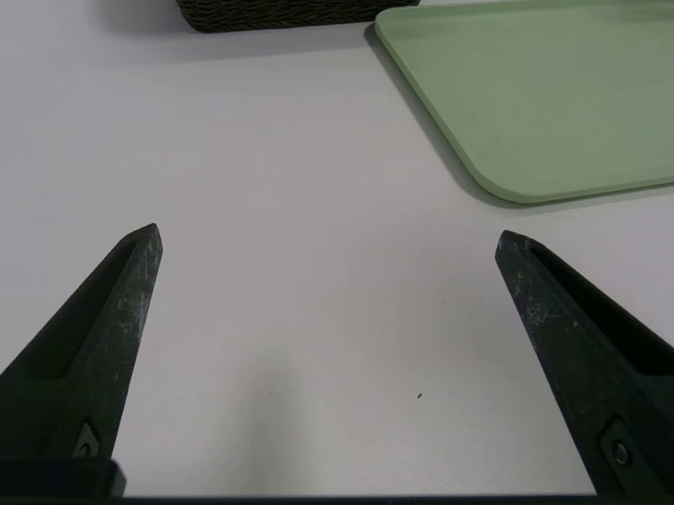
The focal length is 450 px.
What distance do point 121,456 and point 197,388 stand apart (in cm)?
4.3

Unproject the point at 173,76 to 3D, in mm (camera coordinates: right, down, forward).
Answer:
(-139, -150, 371)

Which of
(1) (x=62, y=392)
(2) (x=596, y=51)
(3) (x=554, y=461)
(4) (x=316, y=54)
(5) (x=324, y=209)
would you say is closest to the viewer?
(1) (x=62, y=392)

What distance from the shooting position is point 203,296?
243 mm

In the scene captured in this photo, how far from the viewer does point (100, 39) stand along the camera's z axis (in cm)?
39.7

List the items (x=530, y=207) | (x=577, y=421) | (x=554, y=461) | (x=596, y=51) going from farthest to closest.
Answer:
(x=596, y=51) → (x=530, y=207) → (x=554, y=461) → (x=577, y=421)

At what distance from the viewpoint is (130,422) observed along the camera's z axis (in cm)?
19.8

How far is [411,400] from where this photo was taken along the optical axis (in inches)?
8.71

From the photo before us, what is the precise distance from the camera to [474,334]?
0.248 m

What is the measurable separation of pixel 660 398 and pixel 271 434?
6.40 inches

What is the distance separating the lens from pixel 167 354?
0.721ft

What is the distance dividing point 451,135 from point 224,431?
0.253m

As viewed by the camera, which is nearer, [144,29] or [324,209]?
[324,209]

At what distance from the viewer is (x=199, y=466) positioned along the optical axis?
0.191 metres

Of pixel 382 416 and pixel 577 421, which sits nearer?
pixel 577 421

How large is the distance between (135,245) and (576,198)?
0.307 metres

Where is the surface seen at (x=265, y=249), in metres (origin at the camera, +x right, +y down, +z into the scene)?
(-0.043, -0.002, 0.268)

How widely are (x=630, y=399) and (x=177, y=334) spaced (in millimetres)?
199

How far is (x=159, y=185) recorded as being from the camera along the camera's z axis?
29.1cm

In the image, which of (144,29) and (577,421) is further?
(144,29)

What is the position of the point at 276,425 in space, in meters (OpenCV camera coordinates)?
(-0.028, 0.080, 0.206)

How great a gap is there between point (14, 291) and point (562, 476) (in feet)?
0.943

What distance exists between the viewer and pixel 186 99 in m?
0.352
